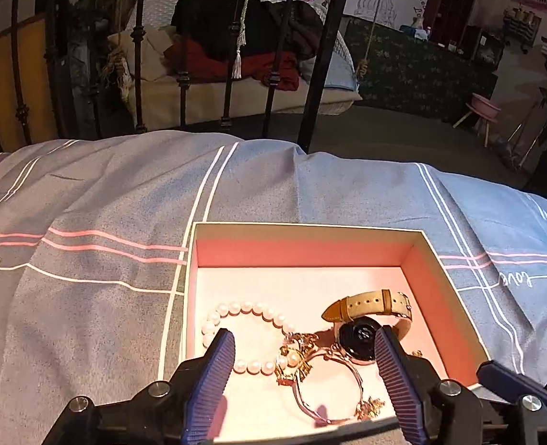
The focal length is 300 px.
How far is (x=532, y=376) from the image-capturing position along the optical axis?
17.1 centimetres

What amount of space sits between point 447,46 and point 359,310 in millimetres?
3224

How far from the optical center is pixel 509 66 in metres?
2.034

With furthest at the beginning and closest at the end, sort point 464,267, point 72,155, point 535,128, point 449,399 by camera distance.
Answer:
point 535,128
point 72,155
point 464,267
point 449,399

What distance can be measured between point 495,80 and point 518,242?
3150mm

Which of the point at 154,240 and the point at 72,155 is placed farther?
the point at 72,155

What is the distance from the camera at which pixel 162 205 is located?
277 mm

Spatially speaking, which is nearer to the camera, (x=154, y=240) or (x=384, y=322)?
(x=384, y=322)

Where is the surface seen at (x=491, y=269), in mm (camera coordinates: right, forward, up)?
(254, 275, -49)

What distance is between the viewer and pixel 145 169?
0.313m

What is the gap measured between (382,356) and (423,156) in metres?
1.945

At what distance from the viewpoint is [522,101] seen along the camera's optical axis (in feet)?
6.451

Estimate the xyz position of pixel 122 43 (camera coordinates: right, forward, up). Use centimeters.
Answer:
(-63.3, 93.0, 74.5)

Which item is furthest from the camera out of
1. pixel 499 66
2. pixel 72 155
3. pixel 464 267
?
pixel 499 66

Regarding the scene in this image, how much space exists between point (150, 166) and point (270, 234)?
0.187 meters

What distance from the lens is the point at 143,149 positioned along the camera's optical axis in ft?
1.119

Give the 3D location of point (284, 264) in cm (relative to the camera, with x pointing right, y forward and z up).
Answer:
(0.9, 24.9, -3.6)

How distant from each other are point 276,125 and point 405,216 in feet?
4.194

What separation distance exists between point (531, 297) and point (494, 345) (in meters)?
0.108

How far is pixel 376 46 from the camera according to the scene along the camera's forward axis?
1.901m

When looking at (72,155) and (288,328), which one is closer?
(288,328)

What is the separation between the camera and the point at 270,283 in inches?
9.29

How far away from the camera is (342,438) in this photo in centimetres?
14.4
